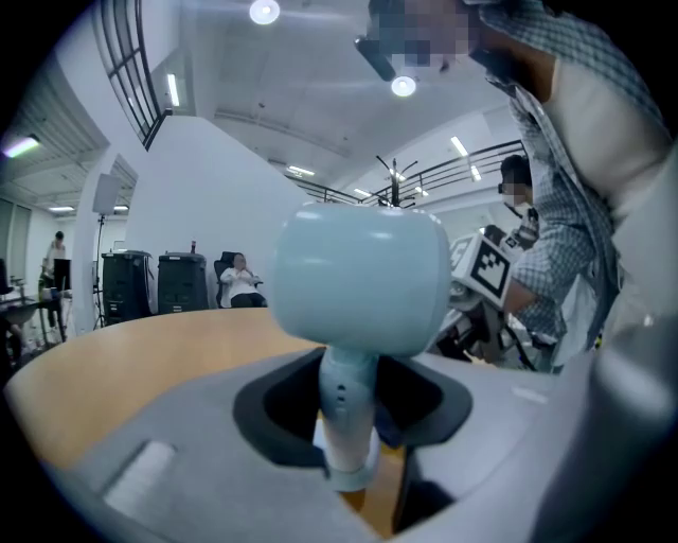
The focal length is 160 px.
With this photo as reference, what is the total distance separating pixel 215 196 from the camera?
1862 millimetres

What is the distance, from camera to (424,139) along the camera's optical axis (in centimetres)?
334.7

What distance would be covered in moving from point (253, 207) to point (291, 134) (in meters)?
3.847

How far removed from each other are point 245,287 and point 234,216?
1.112 meters

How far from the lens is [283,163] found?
534.6 cm

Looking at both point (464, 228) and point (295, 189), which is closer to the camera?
point (295, 189)

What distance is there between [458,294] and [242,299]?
6.569 ft

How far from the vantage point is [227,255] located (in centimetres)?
195.9

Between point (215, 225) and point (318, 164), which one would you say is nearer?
point (215, 225)

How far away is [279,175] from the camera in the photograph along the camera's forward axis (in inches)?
94.05

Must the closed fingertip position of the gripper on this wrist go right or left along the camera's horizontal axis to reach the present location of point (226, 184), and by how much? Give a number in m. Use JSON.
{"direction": "left", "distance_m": 1.761}

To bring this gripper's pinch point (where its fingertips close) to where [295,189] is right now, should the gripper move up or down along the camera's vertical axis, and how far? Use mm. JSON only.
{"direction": "up", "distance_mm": 1505}

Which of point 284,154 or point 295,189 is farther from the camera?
point 284,154

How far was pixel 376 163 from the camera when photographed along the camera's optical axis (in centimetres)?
490.6

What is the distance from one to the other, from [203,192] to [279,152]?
4.410 m

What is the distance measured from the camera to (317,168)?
566.4 centimetres

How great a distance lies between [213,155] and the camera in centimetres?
173.9

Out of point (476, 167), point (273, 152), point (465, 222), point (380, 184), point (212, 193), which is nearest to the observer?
point (212, 193)

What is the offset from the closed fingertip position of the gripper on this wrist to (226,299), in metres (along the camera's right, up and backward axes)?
(-1.416, -0.287, -1.572)

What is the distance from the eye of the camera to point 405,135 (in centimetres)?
362.0

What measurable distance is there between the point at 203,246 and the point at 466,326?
2687 millimetres

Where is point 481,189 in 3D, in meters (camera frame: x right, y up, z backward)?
(2.564, 1.517, -2.189)

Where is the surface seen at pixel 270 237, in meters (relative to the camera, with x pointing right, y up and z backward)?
(-1.141, 0.555, -2.402)

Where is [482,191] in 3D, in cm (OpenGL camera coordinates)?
(262.5, 150.2, -222.6)

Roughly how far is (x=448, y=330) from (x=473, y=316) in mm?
32

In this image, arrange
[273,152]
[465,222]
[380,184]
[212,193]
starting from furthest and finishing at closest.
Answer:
[380,184] → [273,152] → [465,222] → [212,193]

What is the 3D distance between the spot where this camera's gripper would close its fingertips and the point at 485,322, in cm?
15.3
